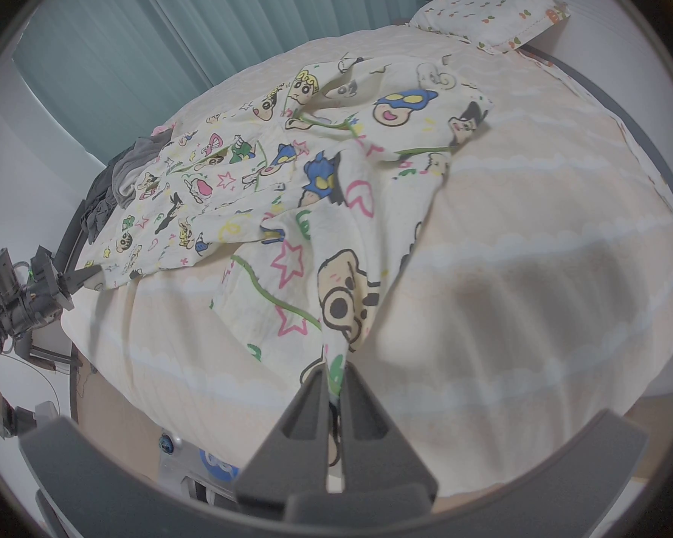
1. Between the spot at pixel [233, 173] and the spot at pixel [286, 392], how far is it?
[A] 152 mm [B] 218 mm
B
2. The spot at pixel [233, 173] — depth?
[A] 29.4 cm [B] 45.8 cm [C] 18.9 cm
C
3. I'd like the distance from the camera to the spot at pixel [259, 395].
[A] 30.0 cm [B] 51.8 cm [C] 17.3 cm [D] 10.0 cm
D
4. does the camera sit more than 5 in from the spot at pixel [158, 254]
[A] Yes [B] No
A
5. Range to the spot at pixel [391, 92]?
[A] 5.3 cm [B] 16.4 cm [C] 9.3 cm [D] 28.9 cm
B
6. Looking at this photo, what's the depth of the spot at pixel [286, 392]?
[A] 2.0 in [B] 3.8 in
B
